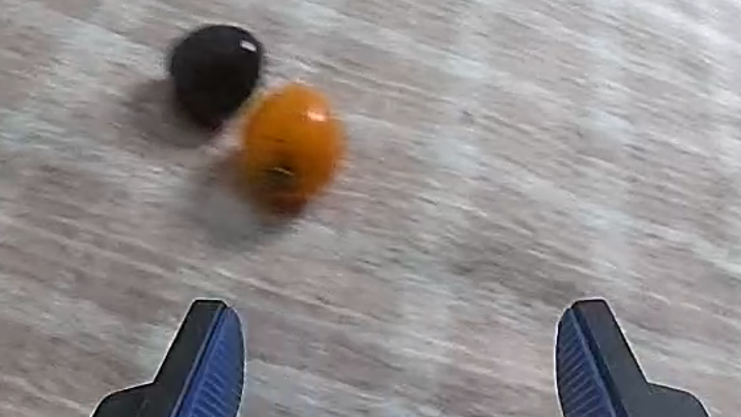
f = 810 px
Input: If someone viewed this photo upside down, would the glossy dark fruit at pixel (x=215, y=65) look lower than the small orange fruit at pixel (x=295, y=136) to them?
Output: yes
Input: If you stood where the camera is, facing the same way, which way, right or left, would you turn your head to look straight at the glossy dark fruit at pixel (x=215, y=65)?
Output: left
